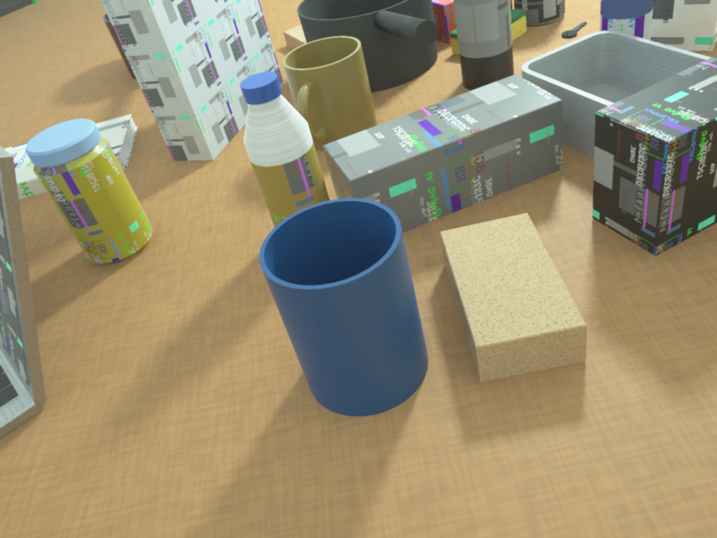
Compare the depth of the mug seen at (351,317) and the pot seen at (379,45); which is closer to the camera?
The mug
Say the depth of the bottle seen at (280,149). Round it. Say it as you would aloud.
Forty-nine centimetres
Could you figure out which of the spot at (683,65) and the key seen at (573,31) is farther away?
The key seen at (573,31)
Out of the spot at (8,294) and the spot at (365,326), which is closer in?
The spot at (365,326)
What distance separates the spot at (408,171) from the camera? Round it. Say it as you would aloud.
Fifty-one centimetres
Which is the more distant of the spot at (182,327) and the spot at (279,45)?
The spot at (279,45)
